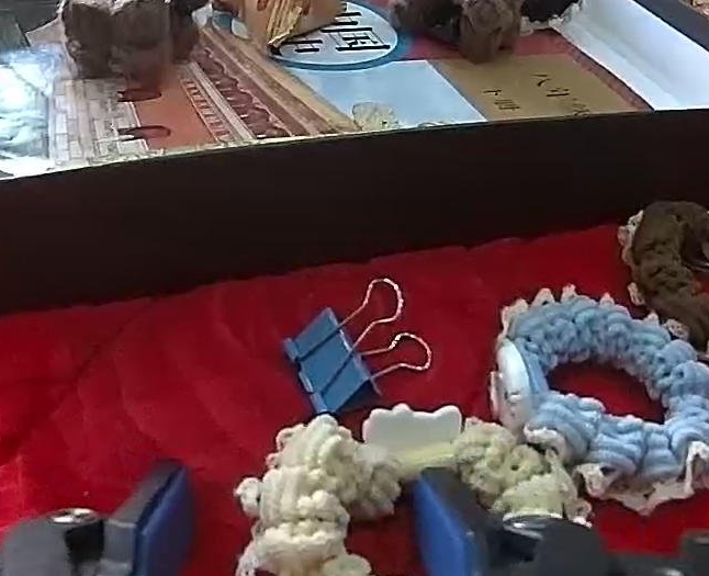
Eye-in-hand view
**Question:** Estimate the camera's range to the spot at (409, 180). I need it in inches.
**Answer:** I'd say 8.7 in.

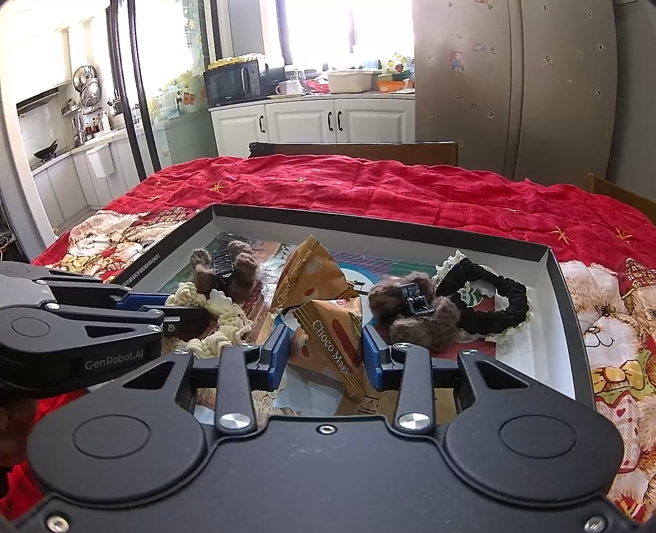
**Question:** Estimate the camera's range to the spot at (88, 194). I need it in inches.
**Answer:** I'd say 104.0 in.

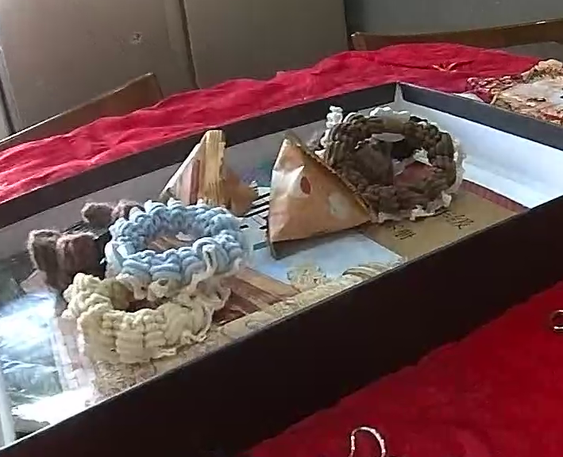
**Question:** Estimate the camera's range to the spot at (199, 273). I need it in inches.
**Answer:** I'd say 9.0 in.

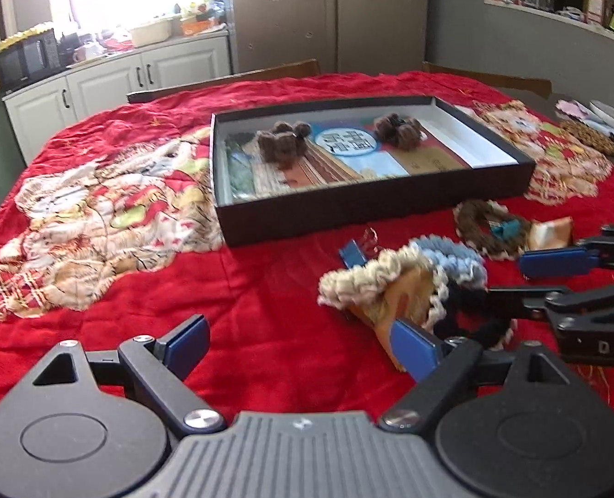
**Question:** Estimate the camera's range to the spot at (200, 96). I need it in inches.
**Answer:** I'd say 22.3 in.

